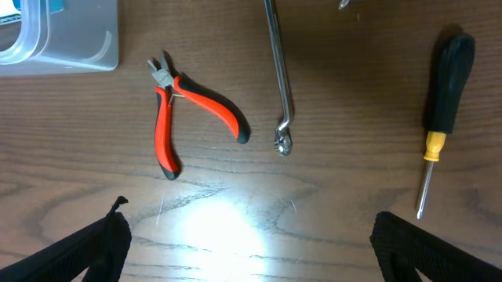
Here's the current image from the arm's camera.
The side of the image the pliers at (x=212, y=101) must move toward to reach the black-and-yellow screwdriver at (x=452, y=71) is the right.
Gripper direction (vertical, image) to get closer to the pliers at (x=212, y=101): up.
